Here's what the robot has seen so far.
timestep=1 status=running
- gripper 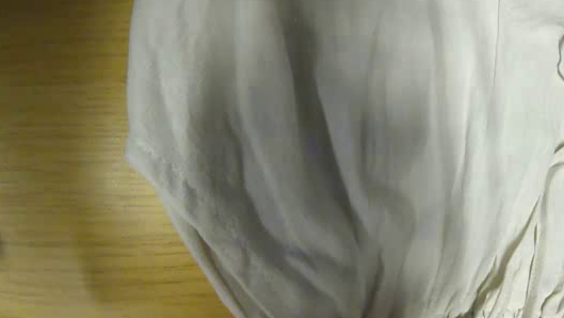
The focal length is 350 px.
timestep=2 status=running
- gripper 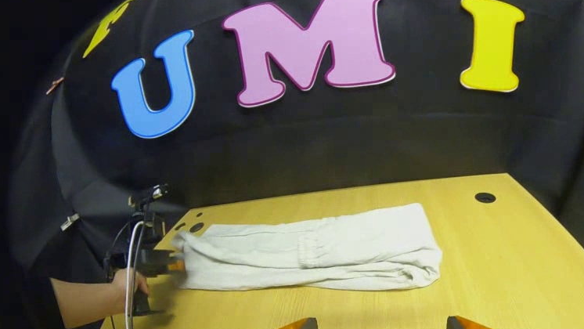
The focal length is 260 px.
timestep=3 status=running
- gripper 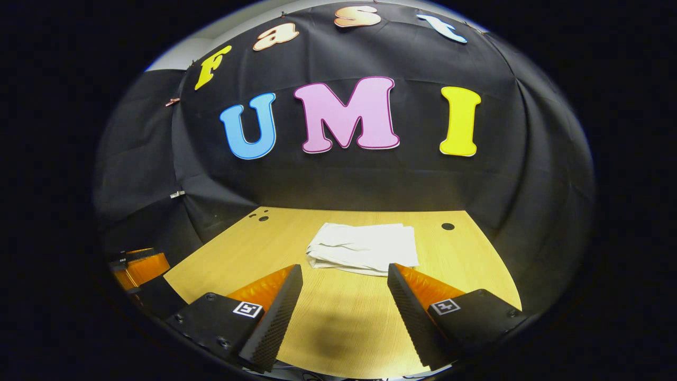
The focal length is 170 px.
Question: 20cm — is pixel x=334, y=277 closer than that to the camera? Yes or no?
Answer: No

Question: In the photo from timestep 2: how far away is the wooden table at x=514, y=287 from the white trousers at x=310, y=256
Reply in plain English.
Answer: Around 36.7cm.

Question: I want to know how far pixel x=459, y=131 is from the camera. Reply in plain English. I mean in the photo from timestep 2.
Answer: I'd say 52.5cm.

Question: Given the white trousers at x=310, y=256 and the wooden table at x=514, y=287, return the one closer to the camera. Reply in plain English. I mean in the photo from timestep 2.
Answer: The nearer one is the wooden table.

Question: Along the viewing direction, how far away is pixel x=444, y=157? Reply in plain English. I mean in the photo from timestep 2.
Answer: It's roughly 57.7cm from the lens.

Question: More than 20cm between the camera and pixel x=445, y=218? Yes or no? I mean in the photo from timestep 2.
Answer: Yes

